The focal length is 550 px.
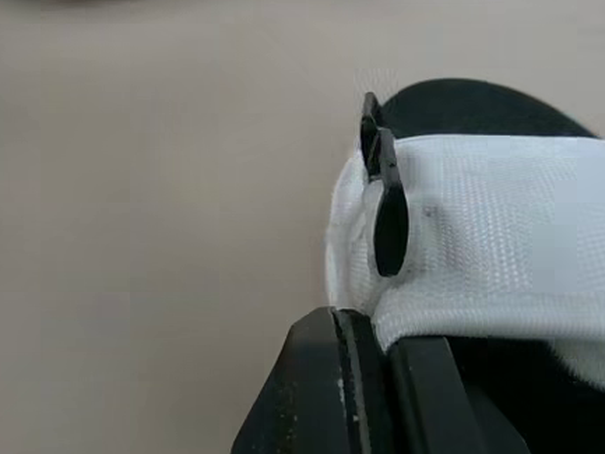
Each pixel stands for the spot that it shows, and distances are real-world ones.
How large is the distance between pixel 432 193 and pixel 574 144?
5.0cm

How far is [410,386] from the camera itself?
6.3 centimetres

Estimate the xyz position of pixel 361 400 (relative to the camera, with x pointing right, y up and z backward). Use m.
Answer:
(0.007, -0.020, -0.063)

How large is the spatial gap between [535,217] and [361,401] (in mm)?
53

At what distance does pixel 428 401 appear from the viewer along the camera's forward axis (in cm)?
6.1

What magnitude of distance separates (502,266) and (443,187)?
0.084 ft

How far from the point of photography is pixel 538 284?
0.262 ft

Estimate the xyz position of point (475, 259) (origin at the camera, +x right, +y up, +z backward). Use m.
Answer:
(0.027, -0.005, -0.083)

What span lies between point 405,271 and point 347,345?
1.9 centimetres

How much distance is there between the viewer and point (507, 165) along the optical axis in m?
0.115

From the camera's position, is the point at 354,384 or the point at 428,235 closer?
the point at 354,384

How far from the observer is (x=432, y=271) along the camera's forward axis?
0.082 metres

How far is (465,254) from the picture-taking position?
0.084 metres

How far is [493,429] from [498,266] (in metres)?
0.029

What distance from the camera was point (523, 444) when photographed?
0.196 ft

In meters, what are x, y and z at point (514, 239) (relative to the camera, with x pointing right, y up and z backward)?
(0.035, -0.002, -0.089)

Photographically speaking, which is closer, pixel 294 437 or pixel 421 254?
pixel 294 437

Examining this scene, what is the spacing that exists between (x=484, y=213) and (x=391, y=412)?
0.152ft

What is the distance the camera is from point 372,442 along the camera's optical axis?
58 millimetres

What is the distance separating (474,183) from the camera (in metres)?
0.106
